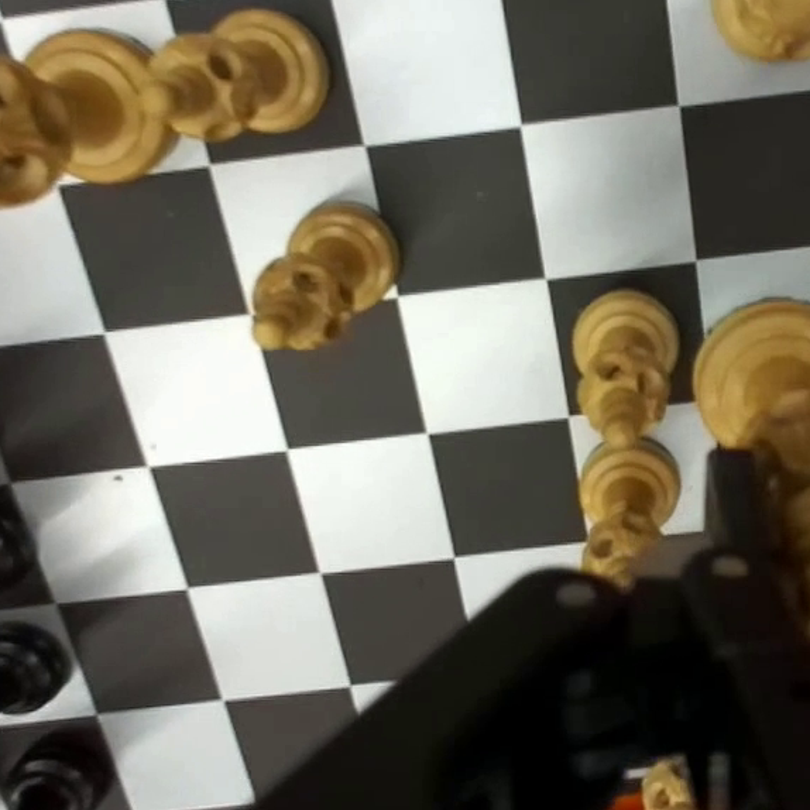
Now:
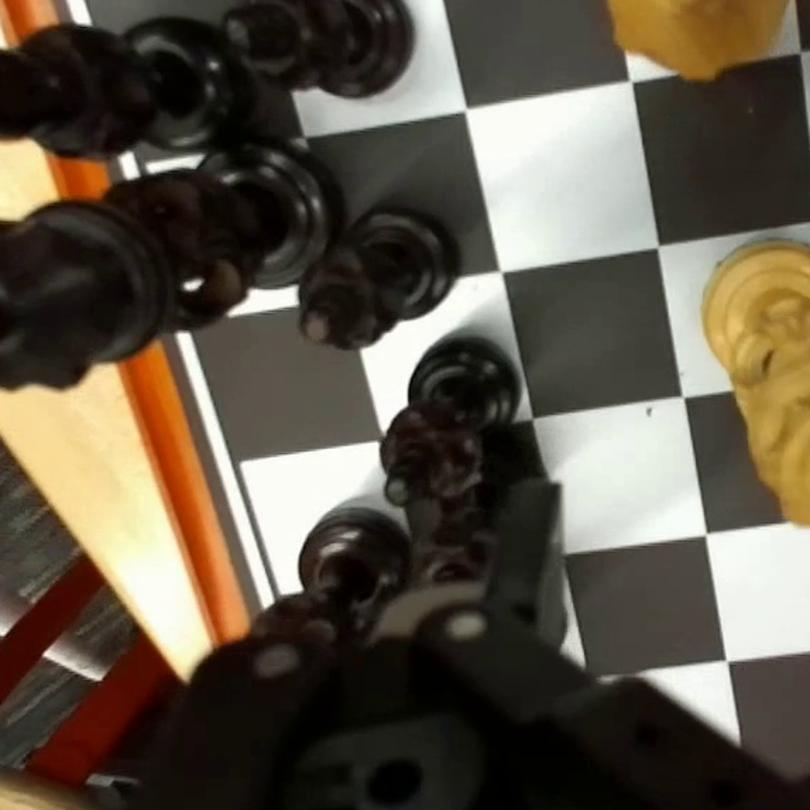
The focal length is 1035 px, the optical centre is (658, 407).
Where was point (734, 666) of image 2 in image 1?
[230, 705]
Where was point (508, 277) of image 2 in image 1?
out of view
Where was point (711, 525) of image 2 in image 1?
[190, 579]
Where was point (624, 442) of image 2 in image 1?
[98, 506]
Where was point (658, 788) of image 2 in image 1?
on the gripper
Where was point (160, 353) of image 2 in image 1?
out of view
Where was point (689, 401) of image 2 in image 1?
[155, 471]
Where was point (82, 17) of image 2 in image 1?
out of view
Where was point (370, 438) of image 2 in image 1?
out of view
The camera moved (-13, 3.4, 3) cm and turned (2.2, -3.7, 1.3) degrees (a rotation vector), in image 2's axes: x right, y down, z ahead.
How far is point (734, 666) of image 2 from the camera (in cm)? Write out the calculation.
Same point in image 1: (230, 705)
Lens distortion: small
With the camera's turn undone = (230, 705) rotated by (-2.2, 3.7, -1.3) degrees = (309, 750)
Parallax in x = 309 - 734 = -425 px
Pixels from centre = 309 - 658 = -349 px
Depth = (focal length * move right - pixels from centre * move ahead) / parallax = (1035 * (-13) - (-349) * 3) / (-425) = (-13455 - (-1047)) / (-425) = -12408 / (-425) = 29.2 cm
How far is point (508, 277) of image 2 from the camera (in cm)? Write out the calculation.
Same point in image 1: out of view, so can't triangulate
Depth ~ 25.8 cm
